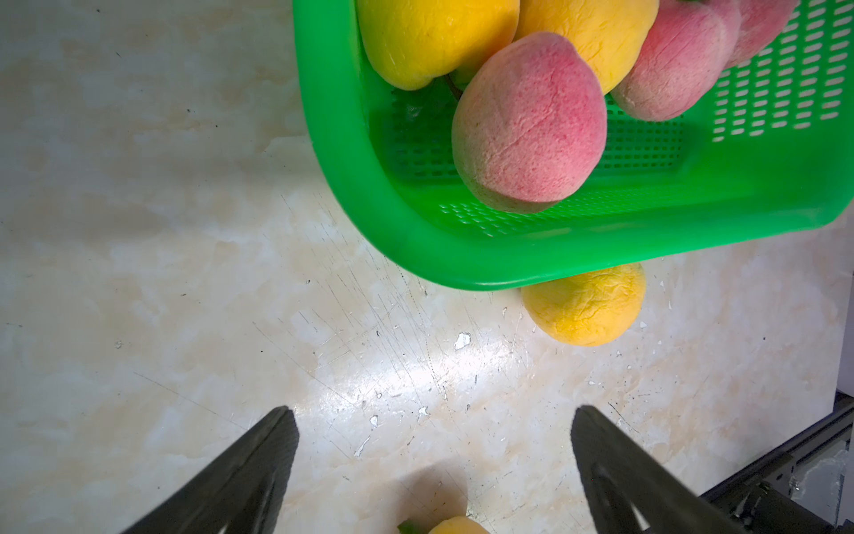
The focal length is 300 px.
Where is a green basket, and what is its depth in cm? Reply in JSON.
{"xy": [743, 171], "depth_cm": 25.2}
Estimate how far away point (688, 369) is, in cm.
32.8
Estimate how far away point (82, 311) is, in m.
0.144
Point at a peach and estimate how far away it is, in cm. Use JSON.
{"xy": [529, 127], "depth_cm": 11.9}
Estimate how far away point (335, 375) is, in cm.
19.2
